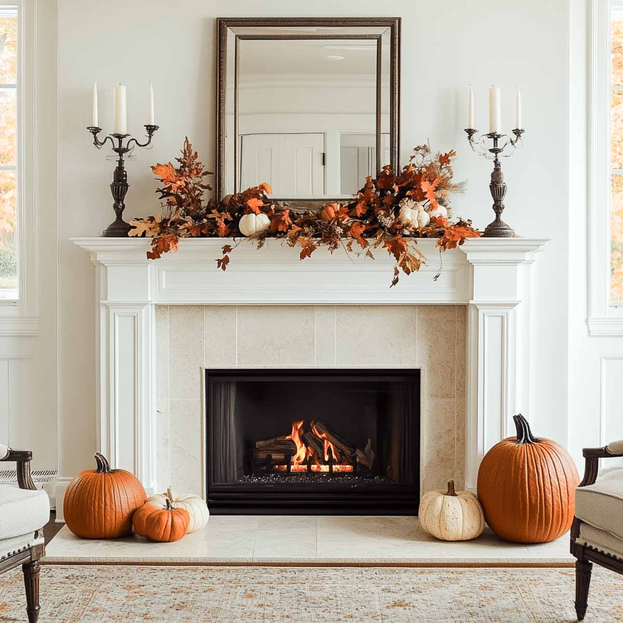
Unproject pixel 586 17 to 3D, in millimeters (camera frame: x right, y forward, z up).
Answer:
(1388, 3523, 1482)

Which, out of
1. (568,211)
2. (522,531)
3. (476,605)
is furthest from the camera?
(568,211)

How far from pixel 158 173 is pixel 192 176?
189 millimetres

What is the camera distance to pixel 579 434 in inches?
140

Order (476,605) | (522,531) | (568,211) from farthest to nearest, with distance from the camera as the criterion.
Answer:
(568,211), (522,531), (476,605)

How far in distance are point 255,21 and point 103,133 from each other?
89cm

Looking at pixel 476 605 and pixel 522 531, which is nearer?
pixel 476 605

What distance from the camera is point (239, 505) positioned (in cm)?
332

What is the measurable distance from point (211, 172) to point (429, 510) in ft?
5.85

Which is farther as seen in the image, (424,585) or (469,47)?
(469,47)

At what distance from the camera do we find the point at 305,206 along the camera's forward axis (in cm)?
324

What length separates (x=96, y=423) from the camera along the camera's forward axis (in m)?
3.26

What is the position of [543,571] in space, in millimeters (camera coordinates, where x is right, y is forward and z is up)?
(892, 2678, -997)

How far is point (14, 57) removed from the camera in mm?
3627

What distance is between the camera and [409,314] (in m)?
3.23

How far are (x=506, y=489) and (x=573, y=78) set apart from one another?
210cm

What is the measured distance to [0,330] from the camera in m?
3.58

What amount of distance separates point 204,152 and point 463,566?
2.13 m

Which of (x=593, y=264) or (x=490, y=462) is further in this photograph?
(x=593, y=264)

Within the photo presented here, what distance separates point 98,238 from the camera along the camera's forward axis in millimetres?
3113

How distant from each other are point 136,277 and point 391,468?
59.5 inches

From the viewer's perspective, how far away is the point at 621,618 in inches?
89.7

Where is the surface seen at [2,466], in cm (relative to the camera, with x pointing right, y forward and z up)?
(-158, 357, -80)
